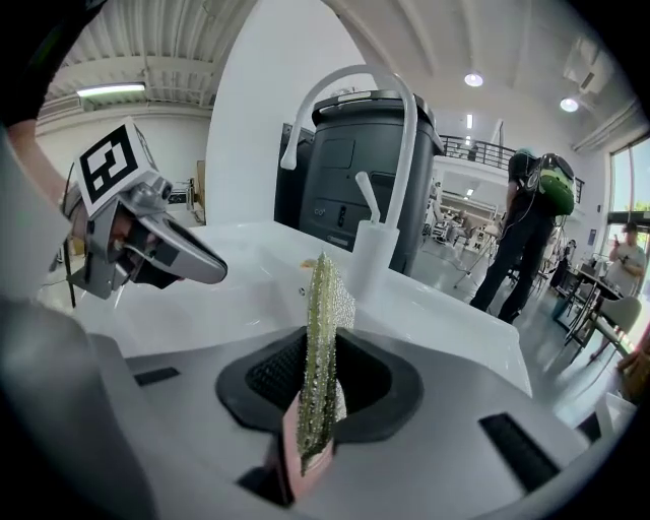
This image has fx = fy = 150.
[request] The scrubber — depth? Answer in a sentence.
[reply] The scrubber appears at a camera distance of 8.8 centimeters.
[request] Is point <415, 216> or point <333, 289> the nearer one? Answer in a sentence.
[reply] Of the two, point <415, 216> and point <333, 289>, the one nearest the camera is point <333, 289>.
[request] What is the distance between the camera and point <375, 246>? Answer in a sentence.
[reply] Point <375, 246> has a depth from the camera of 18.2 centimeters.
